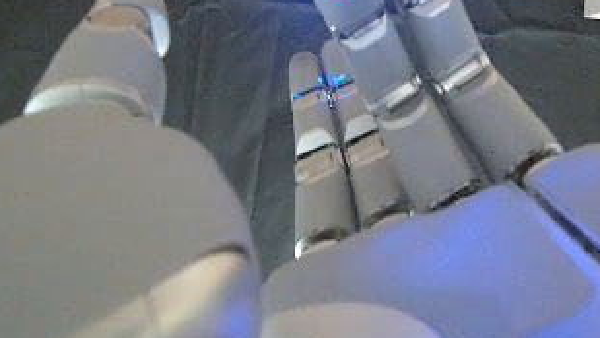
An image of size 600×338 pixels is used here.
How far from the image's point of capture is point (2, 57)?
2.310 ft

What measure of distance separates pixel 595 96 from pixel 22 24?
800mm

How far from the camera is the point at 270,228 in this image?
62.6cm

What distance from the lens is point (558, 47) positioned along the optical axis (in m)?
0.500

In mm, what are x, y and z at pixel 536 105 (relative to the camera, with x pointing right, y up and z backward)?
(307, 74, -515)

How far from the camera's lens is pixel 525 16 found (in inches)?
19.94

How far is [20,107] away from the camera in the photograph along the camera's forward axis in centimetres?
70.6

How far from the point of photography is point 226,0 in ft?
1.991

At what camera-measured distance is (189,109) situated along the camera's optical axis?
639 millimetres

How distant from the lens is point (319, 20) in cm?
57.6

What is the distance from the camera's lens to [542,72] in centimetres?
50.9

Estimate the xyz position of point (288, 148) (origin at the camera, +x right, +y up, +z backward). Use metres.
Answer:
(-0.011, 0.028, -0.607)

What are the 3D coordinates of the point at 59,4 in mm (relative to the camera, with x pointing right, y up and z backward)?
(-335, 219, -670)
